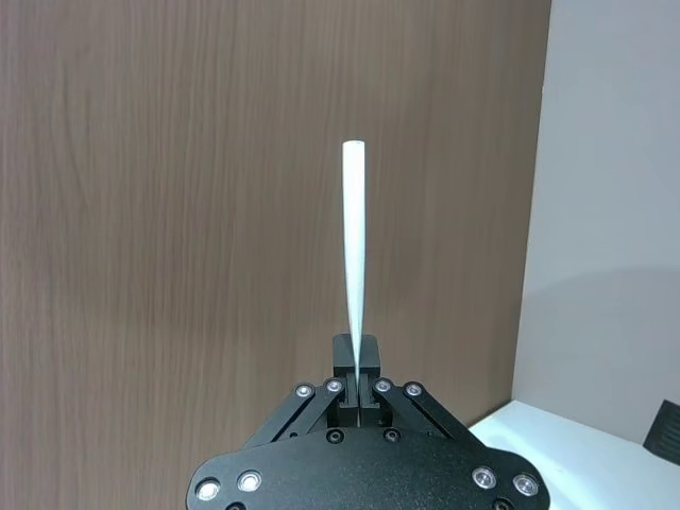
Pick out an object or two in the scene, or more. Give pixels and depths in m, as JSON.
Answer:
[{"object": "wood wall", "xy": [159, 213], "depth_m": 0.270}, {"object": "straw", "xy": [355, 244], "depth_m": 0.166}]

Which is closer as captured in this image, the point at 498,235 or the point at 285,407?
the point at 285,407

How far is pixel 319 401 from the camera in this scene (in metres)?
0.152

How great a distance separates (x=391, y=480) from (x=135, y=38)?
0.270 meters

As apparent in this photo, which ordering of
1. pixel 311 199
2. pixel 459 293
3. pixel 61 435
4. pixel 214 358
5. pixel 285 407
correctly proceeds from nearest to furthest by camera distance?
pixel 285 407 < pixel 61 435 < pixel 214 358 < pixel 311 199 < pixel 459 293

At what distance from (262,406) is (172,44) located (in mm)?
277

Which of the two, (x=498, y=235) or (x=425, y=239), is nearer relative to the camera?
(x=425, y=239)

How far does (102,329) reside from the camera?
25.4 centimetres

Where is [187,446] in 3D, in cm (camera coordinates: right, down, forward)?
(-11.1, 13.9, 30.3)

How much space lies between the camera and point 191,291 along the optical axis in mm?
292

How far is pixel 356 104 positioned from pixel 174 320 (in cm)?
24.2

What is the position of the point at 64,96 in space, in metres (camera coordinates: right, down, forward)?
(-0.150, -0.088, 0.226)

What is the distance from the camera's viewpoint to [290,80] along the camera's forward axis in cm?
32.7

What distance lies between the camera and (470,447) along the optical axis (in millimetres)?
119

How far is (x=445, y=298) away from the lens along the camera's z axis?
1.750 feet

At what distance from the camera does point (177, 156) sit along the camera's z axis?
0.898ft

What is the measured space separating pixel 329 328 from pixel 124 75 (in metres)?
0.258

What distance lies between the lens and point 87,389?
0.251m
